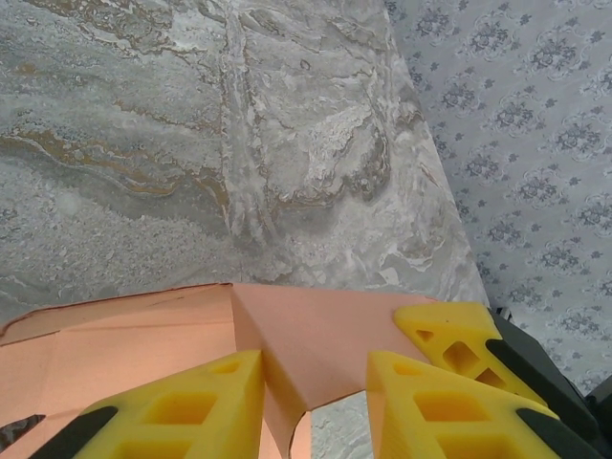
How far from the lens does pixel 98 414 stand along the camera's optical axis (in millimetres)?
62

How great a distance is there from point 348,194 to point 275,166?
95 mm

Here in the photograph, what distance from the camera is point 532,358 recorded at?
0.131 meters

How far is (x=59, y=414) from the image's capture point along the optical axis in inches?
6.78

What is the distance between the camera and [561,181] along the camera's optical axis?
0.533m

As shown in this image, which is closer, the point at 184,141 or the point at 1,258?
the point at 1,258

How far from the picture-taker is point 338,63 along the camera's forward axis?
1.359 ft

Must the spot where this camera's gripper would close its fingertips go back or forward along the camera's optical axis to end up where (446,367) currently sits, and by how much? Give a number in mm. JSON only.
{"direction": "forward", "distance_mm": 45}

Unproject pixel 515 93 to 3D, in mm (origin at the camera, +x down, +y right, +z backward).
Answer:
(-193, 290, -525)

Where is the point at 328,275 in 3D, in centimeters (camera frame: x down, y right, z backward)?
(4.1, 1.6, -33.8)

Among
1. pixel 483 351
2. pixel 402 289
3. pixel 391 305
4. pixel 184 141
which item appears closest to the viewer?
pixel 483 351

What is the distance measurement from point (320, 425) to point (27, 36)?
12.71 inches

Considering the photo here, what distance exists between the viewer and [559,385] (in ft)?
0.399

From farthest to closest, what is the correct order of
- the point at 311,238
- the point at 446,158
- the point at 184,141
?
the point at 446,158 > the point at 311,238 > the point at 184,141

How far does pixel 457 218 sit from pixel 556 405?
1.558 ft

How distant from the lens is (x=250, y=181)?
0.965 feet

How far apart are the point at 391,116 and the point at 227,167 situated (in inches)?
10.81

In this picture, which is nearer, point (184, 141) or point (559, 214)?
point (184, 141)

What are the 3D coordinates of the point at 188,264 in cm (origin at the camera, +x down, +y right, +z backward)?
(2.2, -7.9, -24.5)

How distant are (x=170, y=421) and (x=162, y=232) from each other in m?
0.181

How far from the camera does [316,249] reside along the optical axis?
0.333 m

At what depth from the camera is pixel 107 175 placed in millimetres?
218

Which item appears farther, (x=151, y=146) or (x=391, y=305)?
(x=151, y=146)

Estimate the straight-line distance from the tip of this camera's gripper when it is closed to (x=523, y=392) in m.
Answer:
0.078

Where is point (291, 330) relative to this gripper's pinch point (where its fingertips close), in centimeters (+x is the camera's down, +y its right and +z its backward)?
(-0.8, -0.7, -0.7)

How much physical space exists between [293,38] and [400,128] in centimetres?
18.8

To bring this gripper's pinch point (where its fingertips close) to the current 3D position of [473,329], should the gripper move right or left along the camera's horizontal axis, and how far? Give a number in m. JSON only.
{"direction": "right", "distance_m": 0.057}
